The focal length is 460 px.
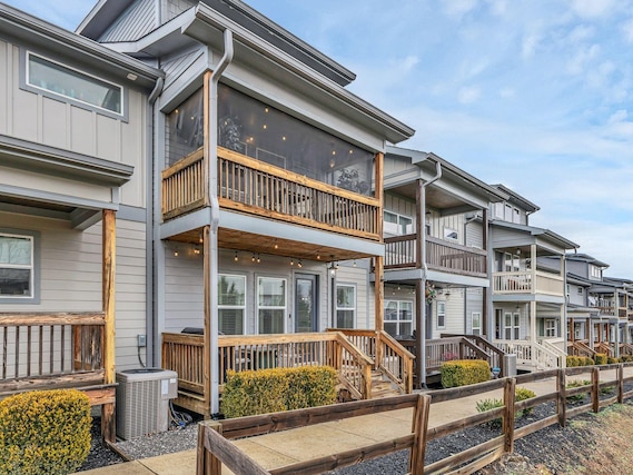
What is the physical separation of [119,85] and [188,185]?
2.46m

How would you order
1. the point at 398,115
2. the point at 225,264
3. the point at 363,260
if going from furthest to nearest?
the point at 398,115, the point at 363,260, the point at 225,264

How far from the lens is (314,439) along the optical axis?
6.45 m

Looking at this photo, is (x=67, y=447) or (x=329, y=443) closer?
(x=67, y=447)

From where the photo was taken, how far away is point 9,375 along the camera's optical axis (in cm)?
686

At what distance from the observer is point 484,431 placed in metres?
7.22

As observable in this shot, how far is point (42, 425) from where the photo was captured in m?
4.79

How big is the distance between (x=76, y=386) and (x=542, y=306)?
75.7 feet

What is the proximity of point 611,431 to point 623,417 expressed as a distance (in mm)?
1403

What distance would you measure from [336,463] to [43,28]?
767 centimetres

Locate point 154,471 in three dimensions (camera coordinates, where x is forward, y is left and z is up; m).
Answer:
(5.16, 1.83, -2.64)

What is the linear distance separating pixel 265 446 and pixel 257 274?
4.80m

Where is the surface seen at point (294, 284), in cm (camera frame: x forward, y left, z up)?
(1125, 55, -115)

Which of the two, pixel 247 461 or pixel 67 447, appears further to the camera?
pixel 67 447

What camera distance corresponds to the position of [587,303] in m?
32.1

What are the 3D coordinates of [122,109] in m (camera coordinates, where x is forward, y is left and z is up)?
(8.49, 3.60, 2.38)

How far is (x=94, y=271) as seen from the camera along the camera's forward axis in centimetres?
796

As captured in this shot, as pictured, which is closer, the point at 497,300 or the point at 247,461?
the point at 247,461

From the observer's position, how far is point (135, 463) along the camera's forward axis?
17.8 feet

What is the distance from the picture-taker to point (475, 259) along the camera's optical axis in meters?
14.6

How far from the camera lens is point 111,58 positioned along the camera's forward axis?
317 inches

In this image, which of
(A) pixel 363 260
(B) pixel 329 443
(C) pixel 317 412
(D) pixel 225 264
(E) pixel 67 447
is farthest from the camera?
(A) pixel 363 260

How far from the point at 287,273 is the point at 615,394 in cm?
866
